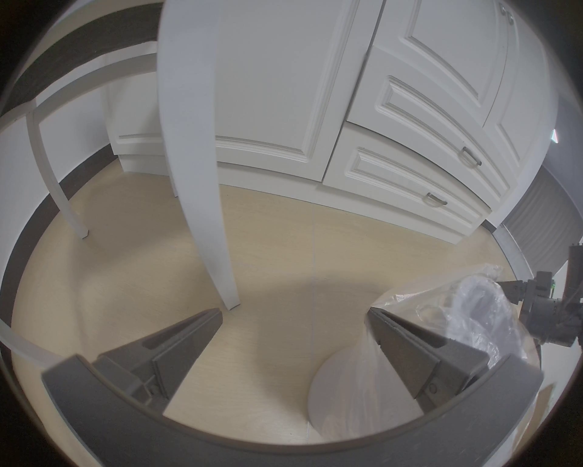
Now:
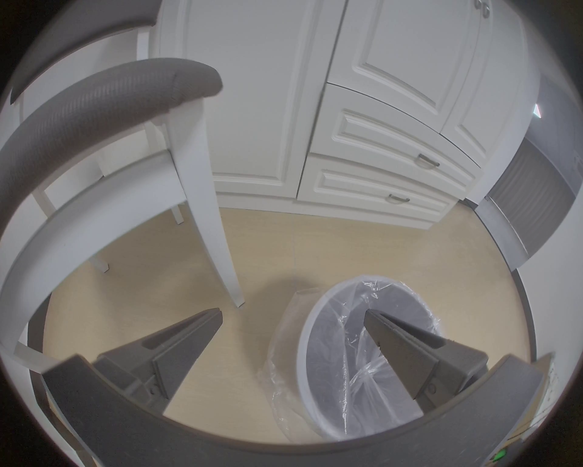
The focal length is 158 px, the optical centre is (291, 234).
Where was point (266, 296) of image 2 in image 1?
[270, 300]
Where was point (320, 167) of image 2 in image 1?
[356, 143]
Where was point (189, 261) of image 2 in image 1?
[176, 239]
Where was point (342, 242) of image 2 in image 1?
[371, 243]
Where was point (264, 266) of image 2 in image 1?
[273, 258]
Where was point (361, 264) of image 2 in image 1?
[394, 272]
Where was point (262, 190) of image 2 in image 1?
[282, 166]
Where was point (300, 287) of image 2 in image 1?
[319, 293]
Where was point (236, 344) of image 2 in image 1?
[217, 362]
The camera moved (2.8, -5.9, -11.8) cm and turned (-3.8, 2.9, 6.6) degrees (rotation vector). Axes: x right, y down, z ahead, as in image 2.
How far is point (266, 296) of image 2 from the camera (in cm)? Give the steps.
Match in image 1: (270, 300)
Lens distortion: small
Corrected for the turn = (270, 300) rotated by (3.8, -2.9, -6.6) degrees = (269, 291)
Shift in y = 291 - 296 = -5 px, too small to triangulate
Depth: about 40.5 cm
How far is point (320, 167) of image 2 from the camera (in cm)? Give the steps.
Match in image 1: (356, 143)
Lens distortion: too large to triangulate
Depth: about 45.1 cm
